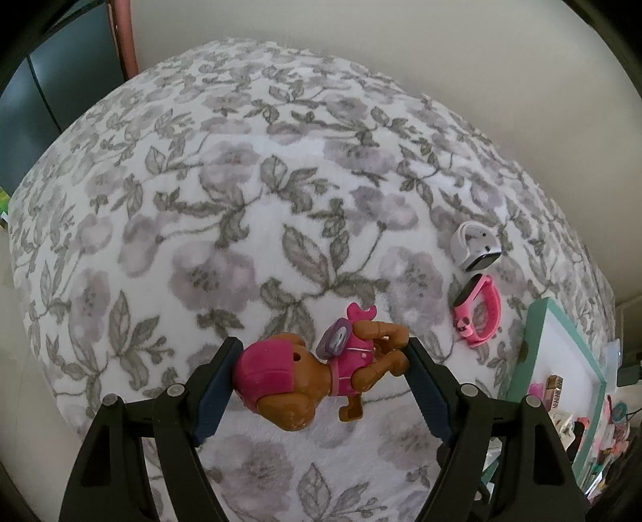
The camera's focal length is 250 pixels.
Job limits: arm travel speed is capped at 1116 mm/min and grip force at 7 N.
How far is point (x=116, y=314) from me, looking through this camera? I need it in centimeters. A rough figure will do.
15
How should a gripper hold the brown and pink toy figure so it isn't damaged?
Gently, around its body
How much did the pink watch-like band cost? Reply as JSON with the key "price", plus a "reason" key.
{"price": null, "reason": "The photo doesn't show what it cost, so I can't tell."}
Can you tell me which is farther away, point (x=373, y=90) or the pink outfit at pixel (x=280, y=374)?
point (x=373, y=90)
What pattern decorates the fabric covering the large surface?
It has a pattern of grey flowers and leafy stems on a white background.
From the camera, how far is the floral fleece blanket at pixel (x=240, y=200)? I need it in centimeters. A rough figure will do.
20
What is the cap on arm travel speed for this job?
1116 mm/min
